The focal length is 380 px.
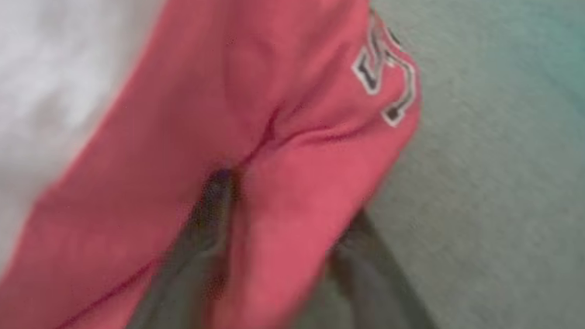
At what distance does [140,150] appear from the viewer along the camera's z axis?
0.079 metres

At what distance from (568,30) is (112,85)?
253 millimetres

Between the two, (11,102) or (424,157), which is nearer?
(11,102)

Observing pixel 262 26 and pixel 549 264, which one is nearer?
pixel 262 26

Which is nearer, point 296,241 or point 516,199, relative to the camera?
point 296,241

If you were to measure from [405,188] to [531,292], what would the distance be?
5.6cm

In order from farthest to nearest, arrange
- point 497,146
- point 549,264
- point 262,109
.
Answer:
point 497,146
point 549,264
point 262,109

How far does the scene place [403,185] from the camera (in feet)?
0.470

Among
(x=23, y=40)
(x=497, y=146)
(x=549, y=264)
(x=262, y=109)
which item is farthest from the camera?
(x=497, y=146)

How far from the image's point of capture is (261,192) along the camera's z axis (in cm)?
9.3

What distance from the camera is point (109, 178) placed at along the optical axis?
78mm

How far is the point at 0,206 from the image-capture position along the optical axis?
0.072 metres

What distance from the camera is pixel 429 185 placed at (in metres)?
0.146

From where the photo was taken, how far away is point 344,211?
8.9 centimetres

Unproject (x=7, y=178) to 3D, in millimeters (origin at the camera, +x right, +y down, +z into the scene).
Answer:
(-56, 3, 70)

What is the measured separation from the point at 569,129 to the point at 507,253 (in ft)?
0.264

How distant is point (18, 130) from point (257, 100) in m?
0.049

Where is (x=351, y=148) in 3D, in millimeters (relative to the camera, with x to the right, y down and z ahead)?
(14, -4, 92)

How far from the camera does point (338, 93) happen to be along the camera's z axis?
88mm

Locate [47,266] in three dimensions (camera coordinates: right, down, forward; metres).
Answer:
(-0.052, 0.022, 0.078)

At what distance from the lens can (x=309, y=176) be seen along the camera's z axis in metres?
0.091

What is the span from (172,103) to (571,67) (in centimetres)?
21.7
